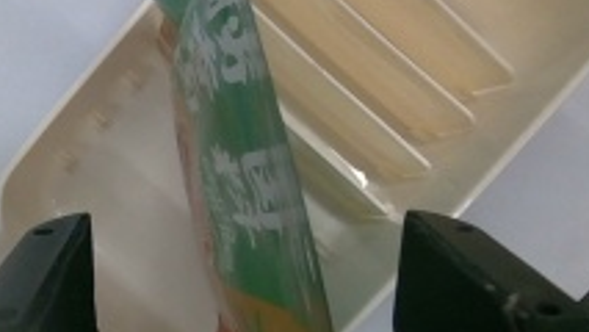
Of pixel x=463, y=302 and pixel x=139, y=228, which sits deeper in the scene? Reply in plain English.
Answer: Of the two, pixel x=463, y=302 and pixel x=139, y=228, the farther is pixel x=139, y=228.
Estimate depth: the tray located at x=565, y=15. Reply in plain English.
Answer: The distance between the lens and the tray located at x=565, y=15 is 25.7 centimetres.
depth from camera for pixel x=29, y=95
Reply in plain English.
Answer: From the viewpoint of this photo, pixel x=29, y=95 is 29.0 centimetres away.
